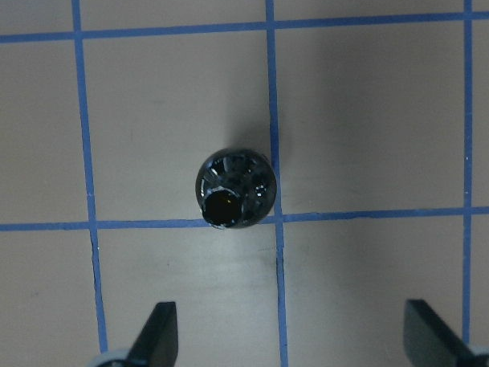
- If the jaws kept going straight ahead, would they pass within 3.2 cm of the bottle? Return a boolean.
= false
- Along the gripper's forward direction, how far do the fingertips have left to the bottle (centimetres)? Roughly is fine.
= 11
